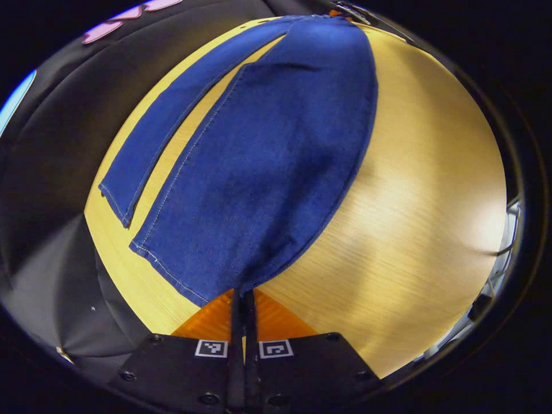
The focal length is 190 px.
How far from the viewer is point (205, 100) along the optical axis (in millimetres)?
192

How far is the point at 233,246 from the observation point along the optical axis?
0.14 meters

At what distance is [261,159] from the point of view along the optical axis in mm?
141

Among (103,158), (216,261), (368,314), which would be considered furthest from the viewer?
(103,158)

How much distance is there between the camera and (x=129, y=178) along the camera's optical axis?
0.21 meters

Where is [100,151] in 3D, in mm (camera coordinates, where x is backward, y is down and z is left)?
(-286, -170, 435)

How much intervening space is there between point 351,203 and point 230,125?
0.442 ft

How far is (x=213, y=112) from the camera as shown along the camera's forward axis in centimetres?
17.0

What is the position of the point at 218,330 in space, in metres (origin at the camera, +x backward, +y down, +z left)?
(-0.064, 0.065, 0.024)

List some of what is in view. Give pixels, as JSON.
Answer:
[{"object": "tabletop", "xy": [414, 201]}, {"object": "black cloth wall", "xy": [52, 144]}]

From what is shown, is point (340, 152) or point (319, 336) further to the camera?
point (340, 152)

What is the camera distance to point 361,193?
116 millimetres

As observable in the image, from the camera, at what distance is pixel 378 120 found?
0.12 meters

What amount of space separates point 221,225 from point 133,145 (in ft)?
0.81

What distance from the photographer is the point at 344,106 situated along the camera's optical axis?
12.7 cm

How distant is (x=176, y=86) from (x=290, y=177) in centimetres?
29.5

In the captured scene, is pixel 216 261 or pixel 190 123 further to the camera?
pixel 190 123

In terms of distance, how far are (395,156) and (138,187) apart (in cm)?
28.7
